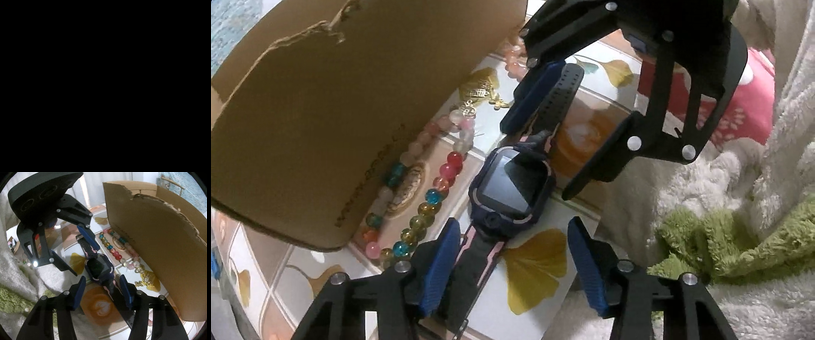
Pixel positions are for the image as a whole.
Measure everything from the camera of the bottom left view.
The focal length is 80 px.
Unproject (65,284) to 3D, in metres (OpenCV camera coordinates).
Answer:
(-0.070, 0.053, 0.132)

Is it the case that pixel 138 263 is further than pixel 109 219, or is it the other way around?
pixel 109 219

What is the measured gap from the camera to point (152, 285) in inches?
4.34

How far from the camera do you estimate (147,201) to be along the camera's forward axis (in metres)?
0.07

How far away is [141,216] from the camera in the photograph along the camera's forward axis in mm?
90

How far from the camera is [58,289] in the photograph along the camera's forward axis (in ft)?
0.42

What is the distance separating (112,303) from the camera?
10.6 centimetres

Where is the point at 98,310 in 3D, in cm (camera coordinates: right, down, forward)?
(-0.7, 8.4, 10.3)

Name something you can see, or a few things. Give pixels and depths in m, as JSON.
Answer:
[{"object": "torn cardboard box wall", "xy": [162, 249], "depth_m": 0.086}, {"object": "gold brooch", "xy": [148, 277], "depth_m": 0.119}]

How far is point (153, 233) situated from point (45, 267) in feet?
0.73

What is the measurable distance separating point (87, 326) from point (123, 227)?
0.18 meters

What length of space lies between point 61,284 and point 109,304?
9.6 centimetres

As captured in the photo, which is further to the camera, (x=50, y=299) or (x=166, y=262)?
(x=166, y=262)

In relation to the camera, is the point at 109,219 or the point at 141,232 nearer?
the point at 141,232

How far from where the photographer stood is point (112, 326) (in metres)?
0.09

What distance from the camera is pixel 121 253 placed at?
0.15 meters

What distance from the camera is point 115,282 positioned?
11.9 cm

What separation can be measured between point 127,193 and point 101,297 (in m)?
0.15
